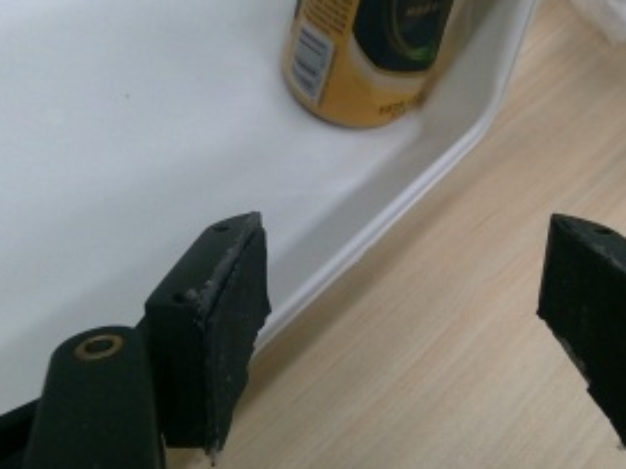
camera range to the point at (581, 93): 22 centimeters
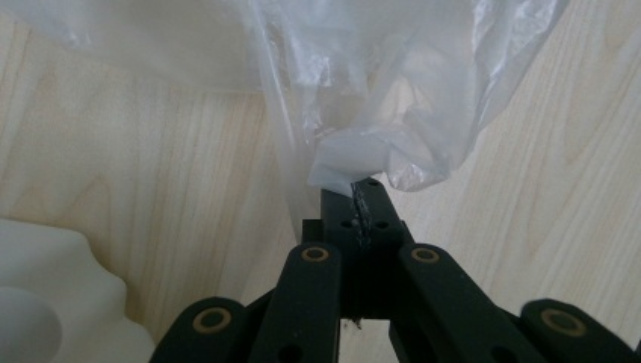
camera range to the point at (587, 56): 12 centimeters
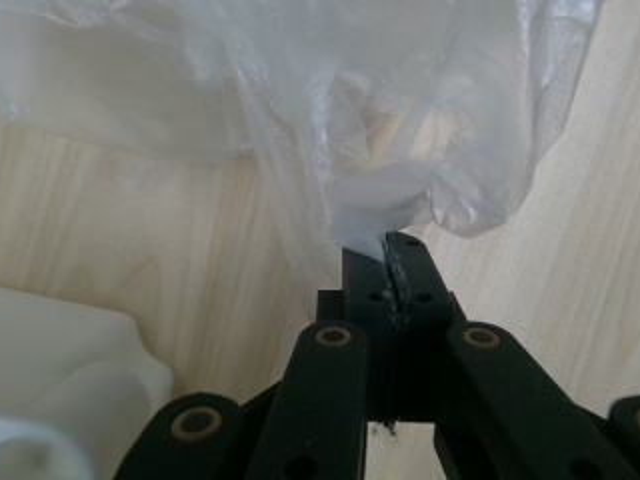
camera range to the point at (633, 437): 5 centimeters
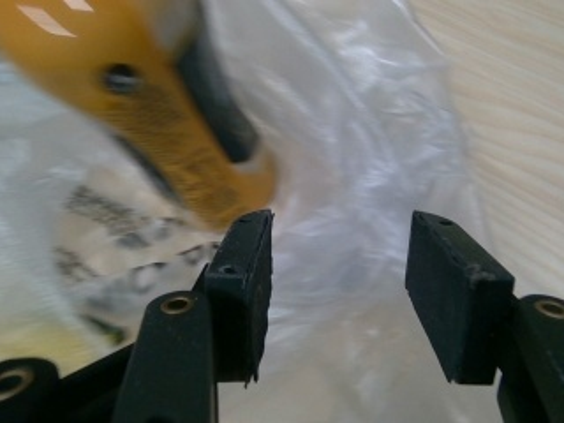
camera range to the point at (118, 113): 12 centimeters
